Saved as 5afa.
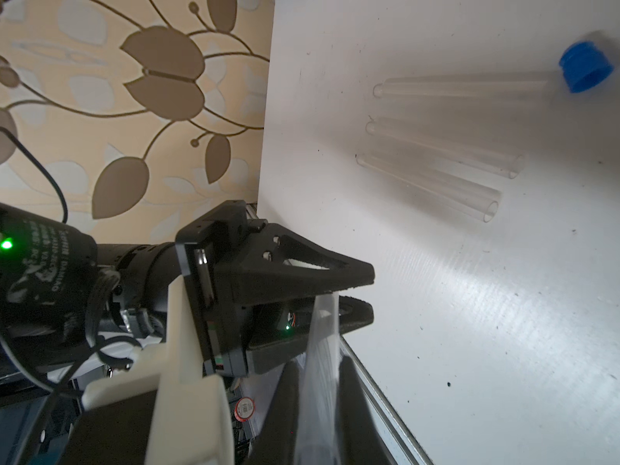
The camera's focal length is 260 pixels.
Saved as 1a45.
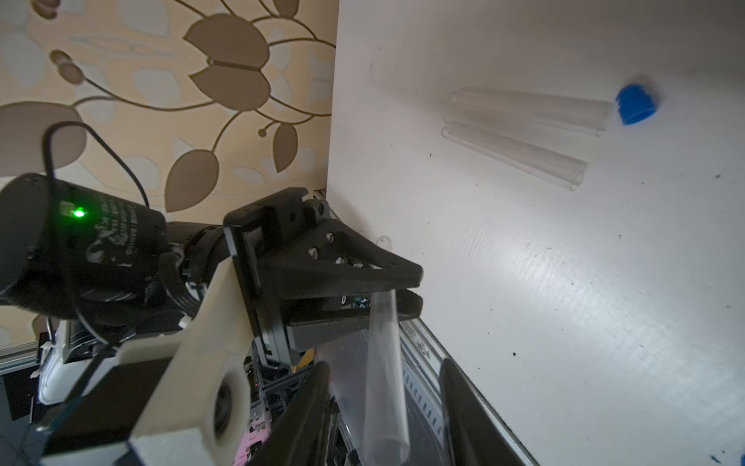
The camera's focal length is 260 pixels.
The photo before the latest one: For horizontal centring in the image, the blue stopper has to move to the left.
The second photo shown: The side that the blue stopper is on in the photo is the right.
